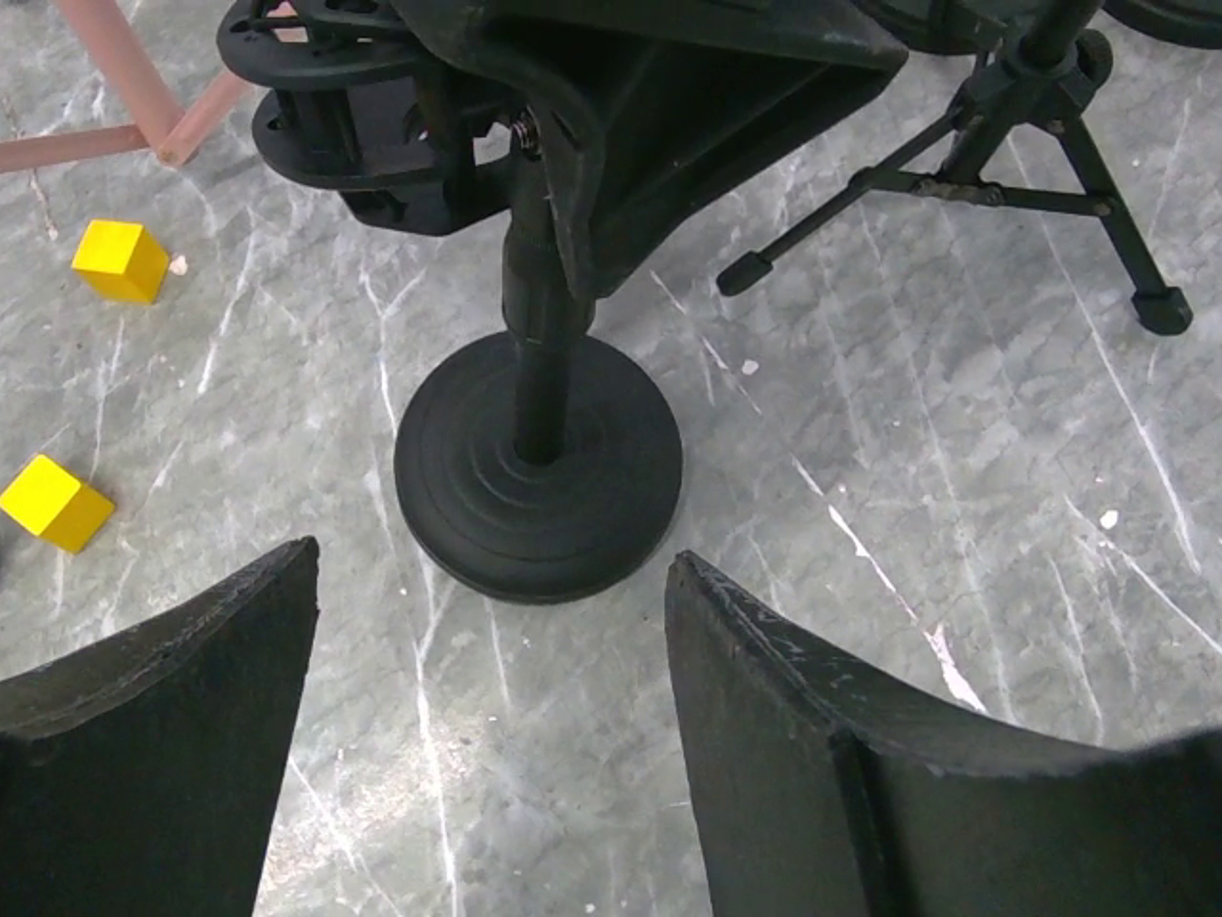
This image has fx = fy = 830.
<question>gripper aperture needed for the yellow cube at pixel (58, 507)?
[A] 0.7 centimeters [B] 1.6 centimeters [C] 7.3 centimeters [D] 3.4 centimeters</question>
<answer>[D]</answer>
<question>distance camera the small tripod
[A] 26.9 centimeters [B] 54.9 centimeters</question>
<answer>[A]</answer>
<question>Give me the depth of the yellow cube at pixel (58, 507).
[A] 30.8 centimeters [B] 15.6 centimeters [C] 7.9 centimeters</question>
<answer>[A]</answer>
